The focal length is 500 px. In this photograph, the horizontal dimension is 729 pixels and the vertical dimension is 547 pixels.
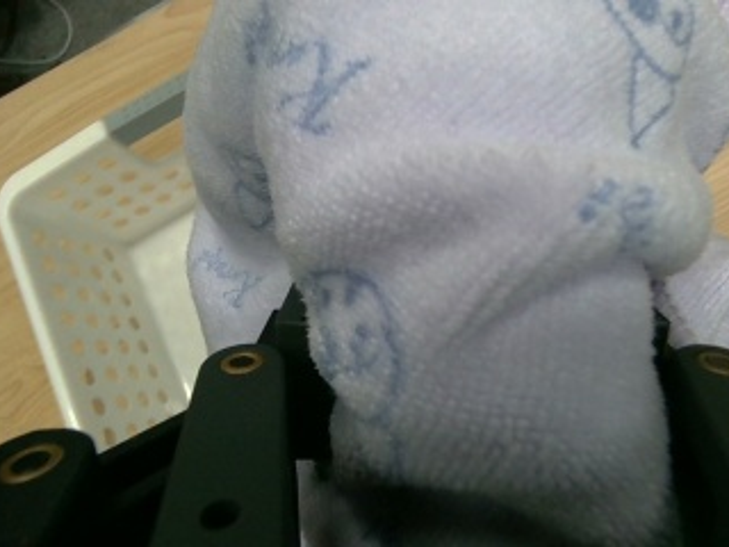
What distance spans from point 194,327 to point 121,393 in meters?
0.061

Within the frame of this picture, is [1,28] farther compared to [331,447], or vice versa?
[1,28]

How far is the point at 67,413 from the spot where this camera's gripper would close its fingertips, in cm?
19.0

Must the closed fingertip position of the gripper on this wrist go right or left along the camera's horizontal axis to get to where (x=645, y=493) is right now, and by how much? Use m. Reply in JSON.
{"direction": "right", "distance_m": 0.018}

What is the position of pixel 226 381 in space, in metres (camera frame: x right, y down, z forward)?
(-0.020, 0.016, 0.073)

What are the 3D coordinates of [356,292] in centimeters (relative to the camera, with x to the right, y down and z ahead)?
(-0.1, 0.2, 5.9)

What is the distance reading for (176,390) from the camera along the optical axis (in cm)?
29.2

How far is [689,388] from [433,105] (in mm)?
53

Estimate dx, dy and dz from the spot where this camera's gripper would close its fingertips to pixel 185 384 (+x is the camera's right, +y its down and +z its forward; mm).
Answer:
(-122, 63, 188)

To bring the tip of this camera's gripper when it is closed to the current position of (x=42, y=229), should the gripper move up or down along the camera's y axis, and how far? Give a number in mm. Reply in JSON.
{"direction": "up", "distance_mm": 24}

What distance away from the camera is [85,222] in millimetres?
281

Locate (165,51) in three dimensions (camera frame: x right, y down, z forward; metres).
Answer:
(-0.134, -0.150, 0.343)

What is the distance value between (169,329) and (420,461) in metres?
0.271

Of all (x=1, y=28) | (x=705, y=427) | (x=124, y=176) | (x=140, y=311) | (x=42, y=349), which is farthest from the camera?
(x=1, y=28)

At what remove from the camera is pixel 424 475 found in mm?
64

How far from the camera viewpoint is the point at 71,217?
0.273 m

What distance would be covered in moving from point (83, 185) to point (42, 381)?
139 mm

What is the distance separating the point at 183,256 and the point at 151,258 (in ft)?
0.071

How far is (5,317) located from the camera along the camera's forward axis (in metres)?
0.333

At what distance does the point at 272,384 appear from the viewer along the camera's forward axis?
7.3cm

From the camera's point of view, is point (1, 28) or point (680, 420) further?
point (1, 28)

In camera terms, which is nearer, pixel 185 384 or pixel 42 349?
pixel 42 349

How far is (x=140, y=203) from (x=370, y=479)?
265mm

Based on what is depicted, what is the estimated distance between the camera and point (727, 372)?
69 millimetres

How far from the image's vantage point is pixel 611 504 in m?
0.060

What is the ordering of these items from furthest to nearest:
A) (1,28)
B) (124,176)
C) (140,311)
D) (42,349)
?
(1,28), (140,311), (124,176), (42,349)

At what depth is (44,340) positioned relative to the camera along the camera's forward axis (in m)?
0.228
